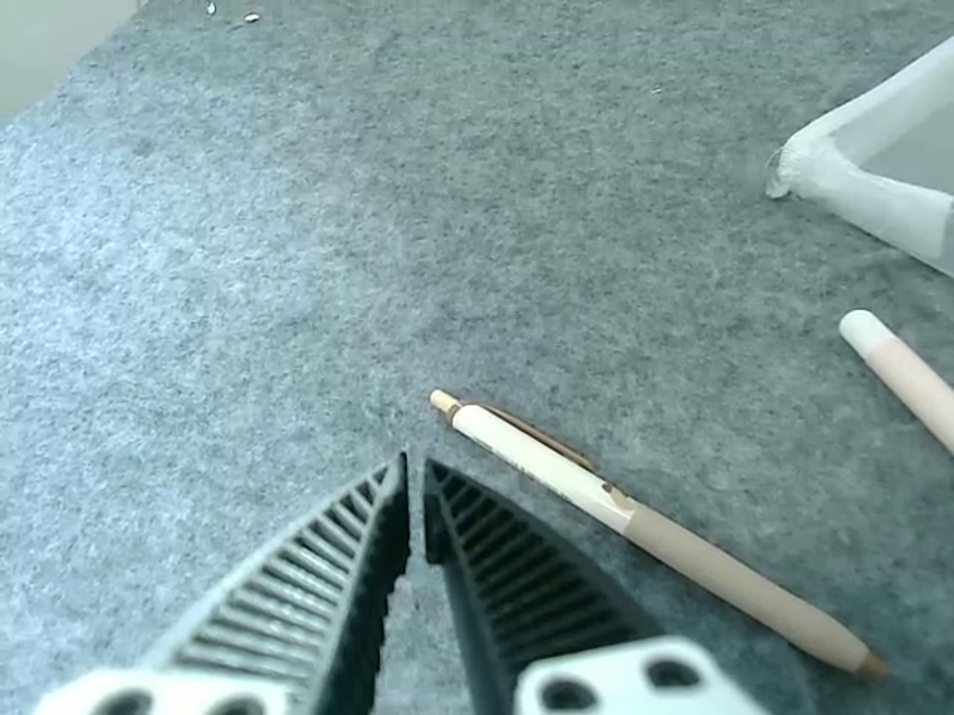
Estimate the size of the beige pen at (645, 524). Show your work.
True size ≈ 13.4 cm
Edge pixels: (433, 390), (880, 674)
Apparent size = sqrt((880 - 433)^2 + (674 - 390)^2) = 530 px
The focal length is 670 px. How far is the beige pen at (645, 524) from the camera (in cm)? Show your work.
Distance from the camera = focal length * true size / apparent size = 670 * 13.4 / 530 = 16.9 cm
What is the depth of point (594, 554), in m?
0.182
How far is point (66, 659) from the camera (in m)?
0.197
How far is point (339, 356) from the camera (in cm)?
23.2
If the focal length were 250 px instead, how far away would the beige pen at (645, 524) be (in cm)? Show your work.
Distance from the camera = focal length * true size / apparent size = 250 * 13.4 / 530 = 6.3 cm
